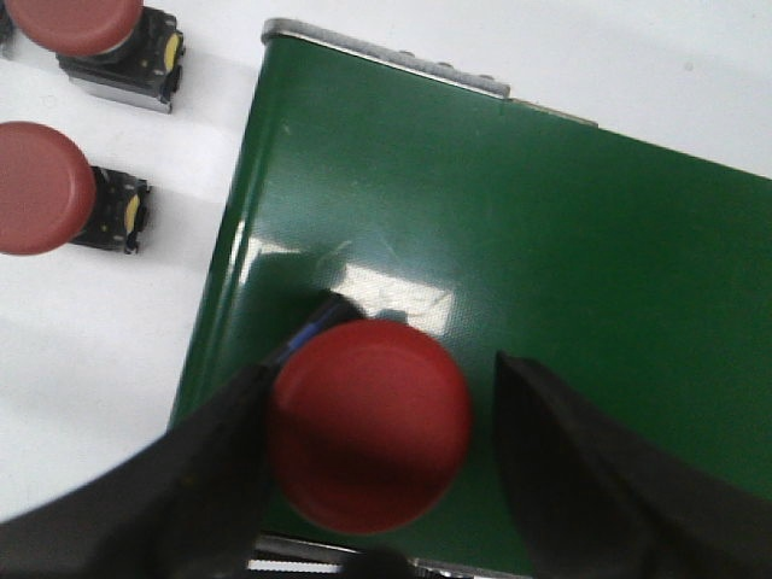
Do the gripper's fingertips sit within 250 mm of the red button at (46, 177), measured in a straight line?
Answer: yes
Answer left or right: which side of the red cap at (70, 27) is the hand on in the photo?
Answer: right
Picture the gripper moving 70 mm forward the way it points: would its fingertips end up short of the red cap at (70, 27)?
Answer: yes
